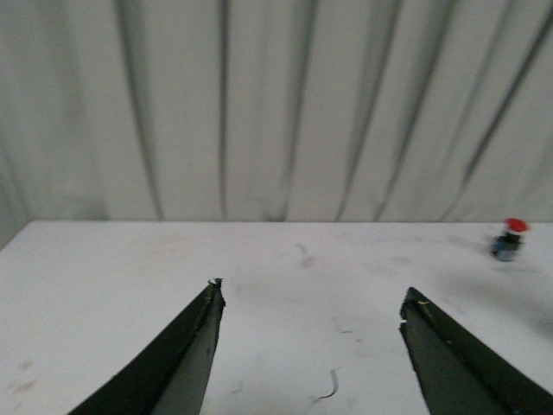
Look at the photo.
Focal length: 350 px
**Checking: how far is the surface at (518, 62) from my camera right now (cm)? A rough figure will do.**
About 53 cm.

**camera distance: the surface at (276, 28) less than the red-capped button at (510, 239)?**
yep

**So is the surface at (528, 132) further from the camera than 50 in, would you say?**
nope

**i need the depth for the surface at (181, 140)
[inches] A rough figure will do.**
Around 22 in.

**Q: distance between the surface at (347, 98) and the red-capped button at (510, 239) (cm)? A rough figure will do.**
The distance is about 39 cm.

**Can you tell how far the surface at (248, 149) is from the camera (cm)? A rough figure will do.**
The camera is 59 cm from the surface at (248, 149).

